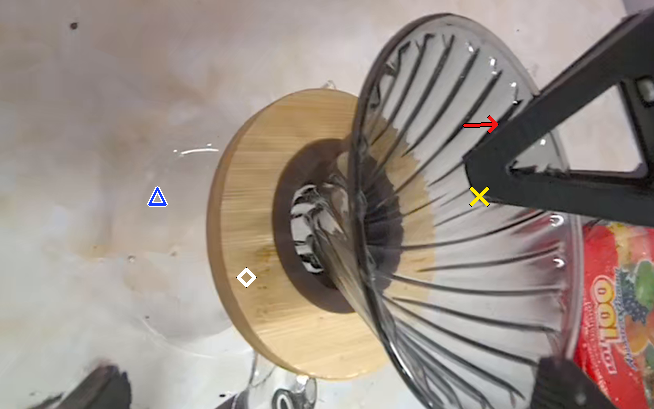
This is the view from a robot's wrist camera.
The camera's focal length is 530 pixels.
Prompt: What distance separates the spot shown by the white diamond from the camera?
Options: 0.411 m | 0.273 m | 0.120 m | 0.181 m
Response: 0.181 m

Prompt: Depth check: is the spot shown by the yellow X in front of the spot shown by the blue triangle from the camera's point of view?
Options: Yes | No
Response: Yes

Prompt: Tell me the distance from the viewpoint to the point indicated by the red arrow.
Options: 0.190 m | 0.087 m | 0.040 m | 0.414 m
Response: 0.190 m

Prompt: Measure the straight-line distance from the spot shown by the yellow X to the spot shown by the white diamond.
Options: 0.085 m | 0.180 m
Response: 0.085 m

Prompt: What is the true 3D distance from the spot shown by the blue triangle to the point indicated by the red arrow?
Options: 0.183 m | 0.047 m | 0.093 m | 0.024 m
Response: 0.183 m

